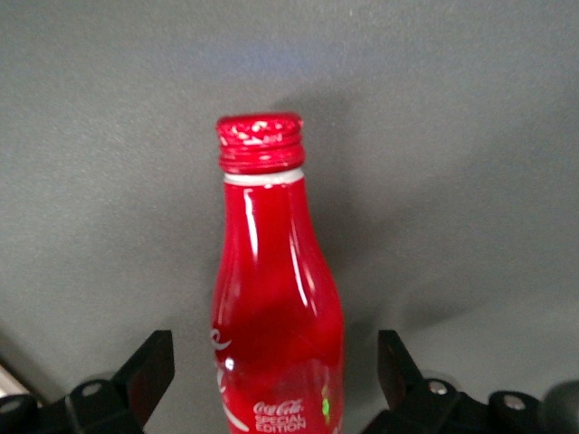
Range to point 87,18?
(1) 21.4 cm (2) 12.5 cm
2
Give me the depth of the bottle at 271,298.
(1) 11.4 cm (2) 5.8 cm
1
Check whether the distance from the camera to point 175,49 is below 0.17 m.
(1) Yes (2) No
1
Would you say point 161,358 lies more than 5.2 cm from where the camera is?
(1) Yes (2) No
1
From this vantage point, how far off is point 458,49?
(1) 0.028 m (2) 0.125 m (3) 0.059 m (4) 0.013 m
2
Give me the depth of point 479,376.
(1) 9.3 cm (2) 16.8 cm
2
